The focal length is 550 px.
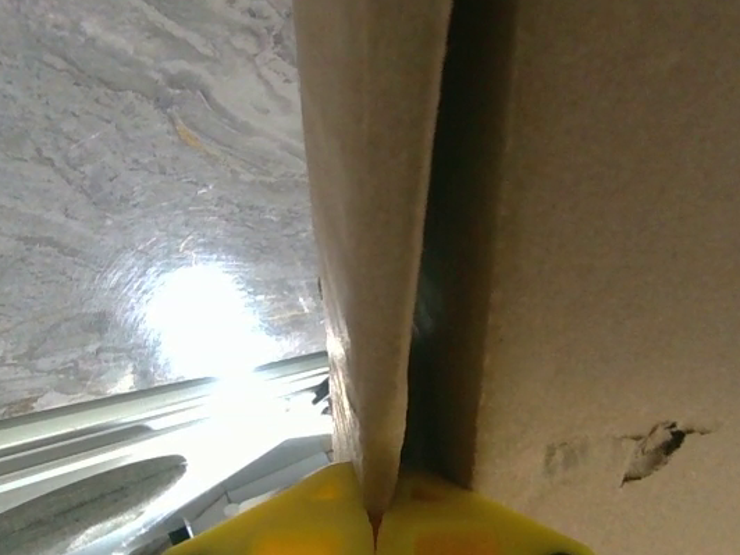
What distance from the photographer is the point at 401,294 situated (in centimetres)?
6.2

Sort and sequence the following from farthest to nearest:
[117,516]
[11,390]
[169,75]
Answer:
[117,516], [11,390], [169,75]

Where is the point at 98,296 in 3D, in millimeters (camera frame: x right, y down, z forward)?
(-105, 8, 208)

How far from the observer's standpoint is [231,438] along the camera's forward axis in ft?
1.709

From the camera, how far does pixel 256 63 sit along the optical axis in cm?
15.4

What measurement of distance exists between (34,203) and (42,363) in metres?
0.103

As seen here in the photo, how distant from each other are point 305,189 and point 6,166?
10.7 cm

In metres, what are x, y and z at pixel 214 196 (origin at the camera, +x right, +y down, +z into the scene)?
(-0.055, -0.029, 0.194)

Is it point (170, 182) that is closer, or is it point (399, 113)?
point (399, 113)

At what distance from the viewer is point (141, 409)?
0.332 meters

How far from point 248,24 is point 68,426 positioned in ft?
0.836

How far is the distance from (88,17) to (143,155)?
4.7 centimetres

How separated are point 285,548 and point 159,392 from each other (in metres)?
0.282

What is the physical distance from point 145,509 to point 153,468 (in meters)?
0.032

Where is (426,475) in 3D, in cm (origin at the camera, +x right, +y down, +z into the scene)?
(0.9, 3.1, 8.4)

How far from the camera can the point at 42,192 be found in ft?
0.496

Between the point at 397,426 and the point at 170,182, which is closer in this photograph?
the point at 397,426

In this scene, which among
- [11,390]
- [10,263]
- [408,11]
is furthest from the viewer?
[11,390]

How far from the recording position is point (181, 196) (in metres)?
0.184

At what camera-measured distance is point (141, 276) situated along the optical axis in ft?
0.693

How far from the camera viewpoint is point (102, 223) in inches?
6.87

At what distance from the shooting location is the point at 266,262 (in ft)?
0.841
